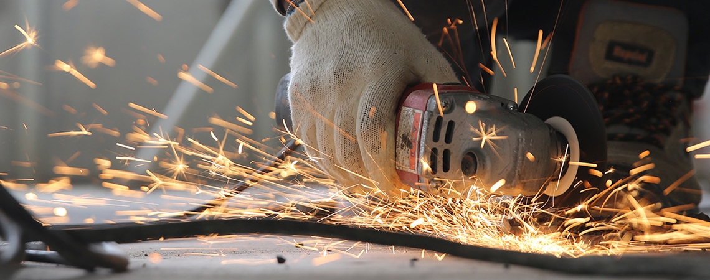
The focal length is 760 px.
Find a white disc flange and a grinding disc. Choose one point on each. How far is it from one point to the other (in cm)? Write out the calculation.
White disc flange: at (573, 157), depth ≈ 59.5 cm
Grinding disc: at (579, 127), depth ≈ 60.5 cm
Offset in the image plane ≈ 2.5 cm
Depth offset = 60.5 − 59.5 = 1.0 cm
Total distance = √(offset in the image plane² + depth offset²) = √(2.5² + 1.0²) = 2.7 cm
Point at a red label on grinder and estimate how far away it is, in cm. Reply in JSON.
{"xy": [408, 139], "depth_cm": 63.0}
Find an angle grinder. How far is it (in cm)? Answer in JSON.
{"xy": [494, 140], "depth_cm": 57.2}
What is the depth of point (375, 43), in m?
0.681
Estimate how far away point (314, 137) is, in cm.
73.6
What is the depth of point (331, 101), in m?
0.696
